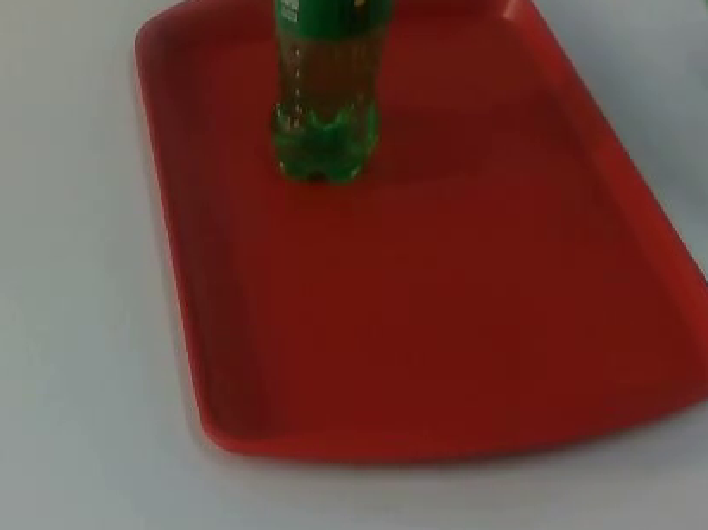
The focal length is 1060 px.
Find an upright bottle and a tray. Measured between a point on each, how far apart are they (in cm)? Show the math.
Upright bottle: pixel (330, 52), depth ~ 52.0 cm
Tray: pixel (439, 318), depth ~ 52.2 cm
Offset in the image plane ~ 14.1 cm
Depth offset = 52.2 - 52.0 = 0.2 cm
Distance = sqrt(offset in the image plane**2 + depth offset**2) = sqrt(14.1**2 + 0.2**2) = 14.1 cm
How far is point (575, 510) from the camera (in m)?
0.46
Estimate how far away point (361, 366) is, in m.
0.50
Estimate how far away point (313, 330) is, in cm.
51.9
